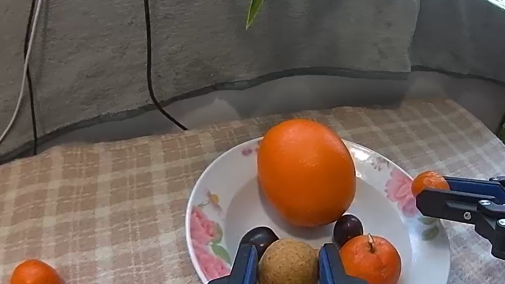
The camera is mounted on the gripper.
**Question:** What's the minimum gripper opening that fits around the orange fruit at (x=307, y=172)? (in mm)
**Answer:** 65

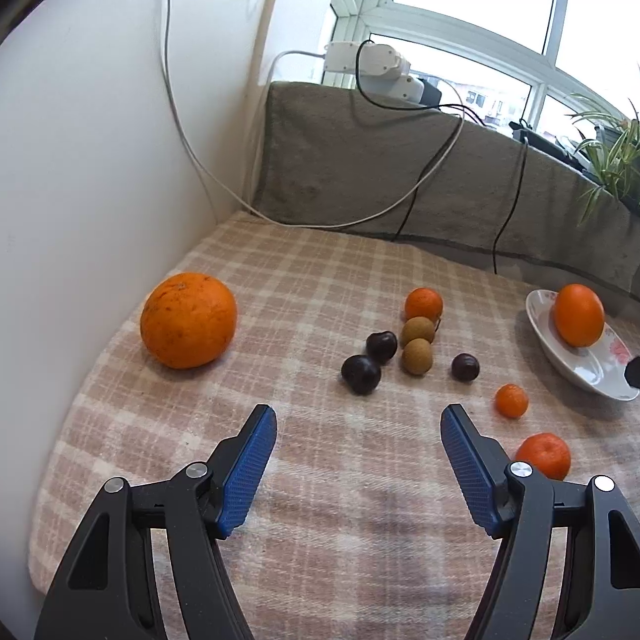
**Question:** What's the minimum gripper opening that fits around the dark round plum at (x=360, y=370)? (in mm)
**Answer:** 28

